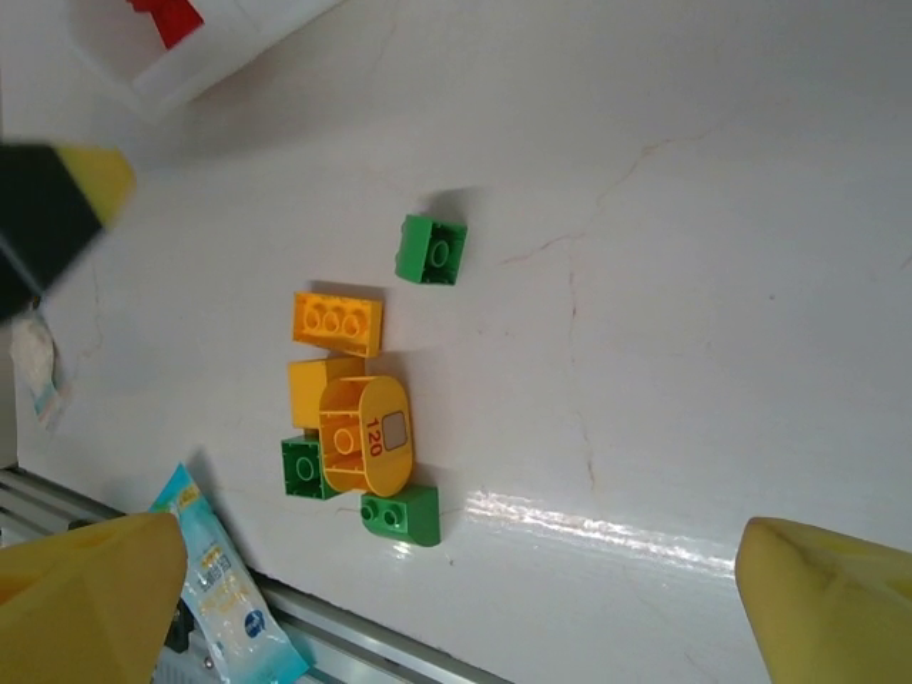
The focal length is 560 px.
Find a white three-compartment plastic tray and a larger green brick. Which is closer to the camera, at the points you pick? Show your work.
White three-compartment plastic tray: at (153, 79), depth ≈ 36.4 cm
Larger green brick: at (305, 480), depth ≈ 31.2 cm
Depths: 31.2 < 36.4
Answer: larger green brick
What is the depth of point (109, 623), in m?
0.076
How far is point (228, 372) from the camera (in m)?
0.405
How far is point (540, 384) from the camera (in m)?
0.270
